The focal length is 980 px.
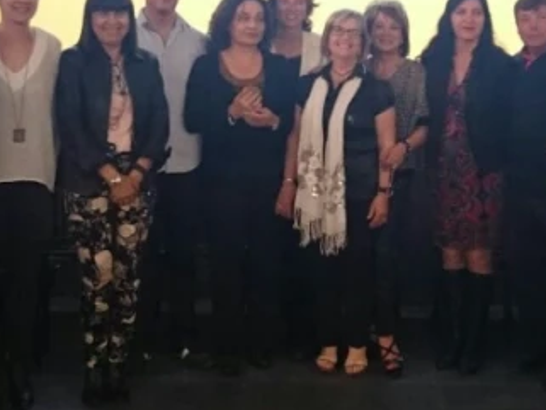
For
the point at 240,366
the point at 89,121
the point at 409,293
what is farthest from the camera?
the point at 409,293

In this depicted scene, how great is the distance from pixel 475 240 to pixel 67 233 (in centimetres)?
158

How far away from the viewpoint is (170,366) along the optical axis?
163 inches

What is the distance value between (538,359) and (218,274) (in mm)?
1373

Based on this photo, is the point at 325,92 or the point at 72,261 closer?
the point at 325,92

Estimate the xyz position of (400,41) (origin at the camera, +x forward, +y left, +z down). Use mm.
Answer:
(3855, -508, -650)

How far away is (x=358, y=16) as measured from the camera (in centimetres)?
372

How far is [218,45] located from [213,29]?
0.06 metres

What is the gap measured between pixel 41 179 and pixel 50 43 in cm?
48

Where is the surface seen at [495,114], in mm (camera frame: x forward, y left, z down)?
(3718, -859, -346)

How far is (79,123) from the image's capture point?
344cm

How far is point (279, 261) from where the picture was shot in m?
4.15

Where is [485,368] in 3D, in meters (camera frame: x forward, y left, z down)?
(4.09, -0.89, 0.68)

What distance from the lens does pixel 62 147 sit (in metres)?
3.49

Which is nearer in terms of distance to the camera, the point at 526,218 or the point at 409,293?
the point at 526,218

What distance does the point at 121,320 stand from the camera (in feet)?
12.1

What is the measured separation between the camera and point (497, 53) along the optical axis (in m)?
3.80

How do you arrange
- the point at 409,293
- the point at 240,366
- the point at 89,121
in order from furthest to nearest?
the point at 409,293
the point at 240,366
the point at 89,121

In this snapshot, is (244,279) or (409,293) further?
(409,293)

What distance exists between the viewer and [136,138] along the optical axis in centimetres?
352

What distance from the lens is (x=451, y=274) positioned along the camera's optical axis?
402 centimetres

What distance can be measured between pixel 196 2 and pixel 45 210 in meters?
1.71

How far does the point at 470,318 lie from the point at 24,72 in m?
1.99
